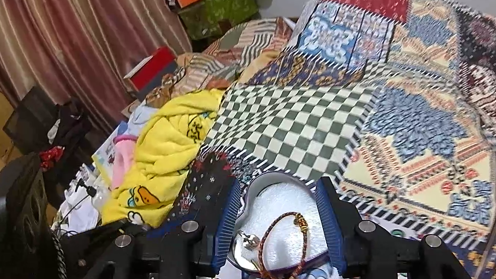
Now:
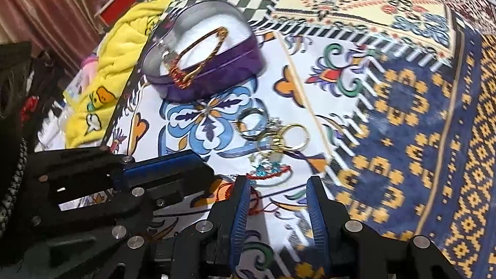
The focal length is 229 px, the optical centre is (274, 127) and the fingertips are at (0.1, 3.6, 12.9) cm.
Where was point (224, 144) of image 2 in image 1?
out of view
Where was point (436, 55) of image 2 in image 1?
[476, 236]
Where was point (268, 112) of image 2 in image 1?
out of view
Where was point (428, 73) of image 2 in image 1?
[466, 252]
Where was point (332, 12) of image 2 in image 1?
[399, 196]
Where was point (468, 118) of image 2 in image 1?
[488, 278]
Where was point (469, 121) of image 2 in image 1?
out of view
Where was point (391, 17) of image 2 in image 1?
[447, 199]
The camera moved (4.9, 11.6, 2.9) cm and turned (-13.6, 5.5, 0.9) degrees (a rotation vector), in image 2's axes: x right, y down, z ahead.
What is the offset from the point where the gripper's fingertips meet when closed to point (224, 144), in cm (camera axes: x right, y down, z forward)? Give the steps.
Same point in image 1: out of view, so can't triangulate
Estimated depth: about 15.3 cm
Right of the camera = (x - centre x) * depth / focal length = (224 - 274) * 15.3 / 229 = -3.3 cm
Down from the camera = (y - centre y) * depth / focal length = (144 - 127) * 15.3 / 229 = 1.1 cm
Offset = (right, down, depth) - fingertips = (-3.3, 1.1, 15.3) - (0.1, 3.6, 12.9) = (-3.4, -2.5, 2.4) cm
Between the fingers? no
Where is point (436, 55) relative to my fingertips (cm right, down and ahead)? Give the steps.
Same point in image 1: (476, 236)
Lens distortion: too large to triangulate
Estimated depth: about 13.4 cm
Right of the camera: about 12.2 cm
Down from the camera: about -5.4 cm
Offset = (right, down, depth) - fingertips = (12.2, -5.4, 13.4) - (0.1, 3.6, 12.9) = (12.1, -9.0, 0.5) cm
Between the fingers? no
